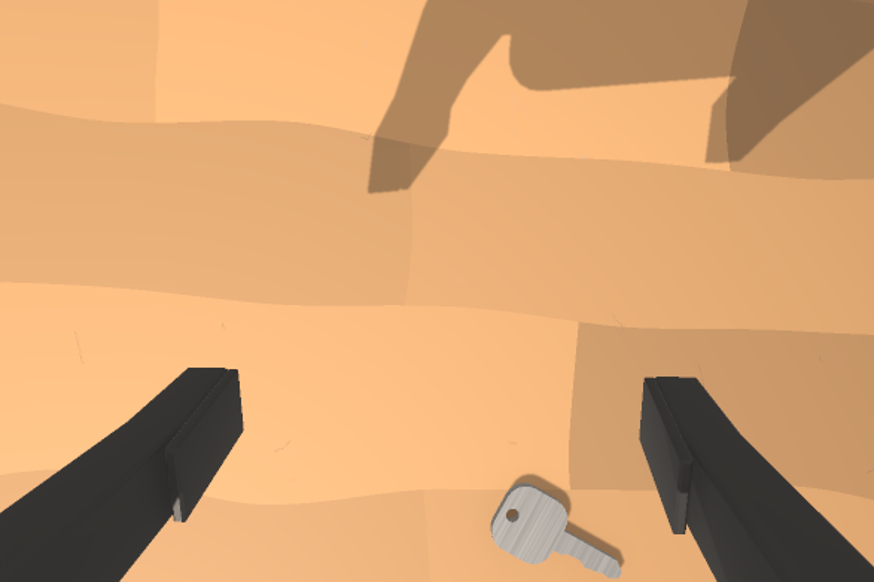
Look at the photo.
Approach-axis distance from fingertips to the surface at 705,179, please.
94 millimeters forward.

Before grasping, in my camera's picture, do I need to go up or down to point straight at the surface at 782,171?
Shift up, then it points at the surface at 782,171.

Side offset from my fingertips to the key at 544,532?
My estimate is 27 millimeters right.

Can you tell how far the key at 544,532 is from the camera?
I'd say 207 millimeters.

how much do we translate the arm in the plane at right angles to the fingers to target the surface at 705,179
It needs 79 millimeters right and 28 millimeters up.

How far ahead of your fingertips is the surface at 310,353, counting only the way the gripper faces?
Looks like 61 millimeters.

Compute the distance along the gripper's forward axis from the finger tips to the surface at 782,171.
That'd be 98 millimeters.

